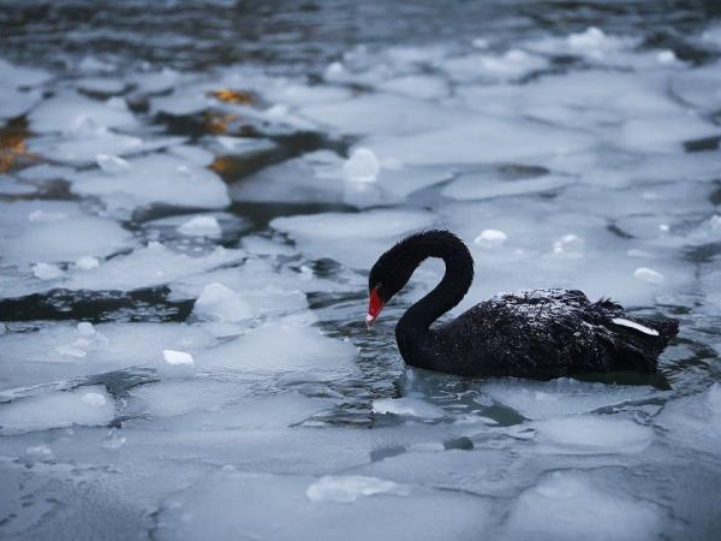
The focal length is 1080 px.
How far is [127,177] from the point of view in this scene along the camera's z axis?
6.89 meters

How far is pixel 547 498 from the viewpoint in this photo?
3.25 metres

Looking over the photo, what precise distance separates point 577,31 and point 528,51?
104 centimetres

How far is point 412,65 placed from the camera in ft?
32.4

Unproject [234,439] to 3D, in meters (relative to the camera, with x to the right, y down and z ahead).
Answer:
(-0.43, 0.58, 3.68)

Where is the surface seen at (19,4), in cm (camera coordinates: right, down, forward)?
(-421, -329, 1336)

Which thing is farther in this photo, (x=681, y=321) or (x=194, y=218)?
(x=194, y=218)

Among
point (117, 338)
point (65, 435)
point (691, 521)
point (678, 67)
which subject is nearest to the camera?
point (691, 521)

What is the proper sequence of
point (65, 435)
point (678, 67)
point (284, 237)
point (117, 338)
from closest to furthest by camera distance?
1. point (65, 435)
2. point (117, 338)
3. point (284, 237)
4. point (678, 67)

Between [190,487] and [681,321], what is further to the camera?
[681,321]

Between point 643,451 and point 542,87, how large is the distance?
19.4ft

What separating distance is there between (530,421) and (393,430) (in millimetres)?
487

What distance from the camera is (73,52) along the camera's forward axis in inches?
420

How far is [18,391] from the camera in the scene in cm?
405

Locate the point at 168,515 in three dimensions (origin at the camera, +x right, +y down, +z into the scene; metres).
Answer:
(-0.57, 0.73, 3.22)

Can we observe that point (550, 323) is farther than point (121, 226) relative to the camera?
No

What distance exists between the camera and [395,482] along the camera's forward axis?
11.1 feet

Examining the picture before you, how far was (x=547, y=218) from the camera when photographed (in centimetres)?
604

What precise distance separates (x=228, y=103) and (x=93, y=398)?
5.09 m

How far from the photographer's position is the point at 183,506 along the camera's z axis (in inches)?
128

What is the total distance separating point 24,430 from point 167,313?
1185mm

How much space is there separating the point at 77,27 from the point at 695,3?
23.1ft

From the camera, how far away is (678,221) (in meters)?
5.87
